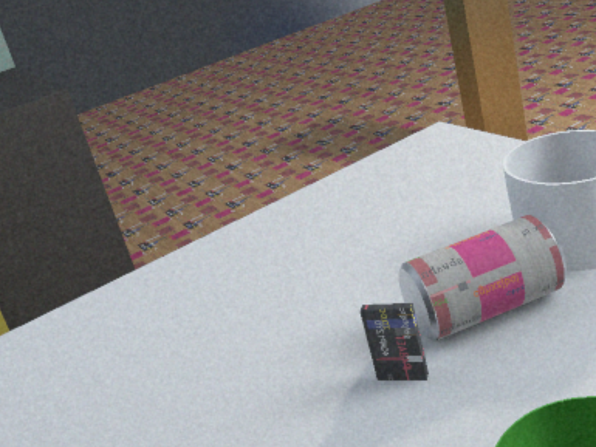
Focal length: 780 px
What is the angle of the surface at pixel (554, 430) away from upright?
around 9°
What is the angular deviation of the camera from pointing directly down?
around 65°
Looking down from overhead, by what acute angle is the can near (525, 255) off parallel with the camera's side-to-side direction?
around 16°
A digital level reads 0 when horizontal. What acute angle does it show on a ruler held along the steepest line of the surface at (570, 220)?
around 88°
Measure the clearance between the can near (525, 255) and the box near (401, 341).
around 2.2 centimeters
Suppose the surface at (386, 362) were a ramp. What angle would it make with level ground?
around 90°
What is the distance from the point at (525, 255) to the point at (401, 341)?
around 12.1 centimeters
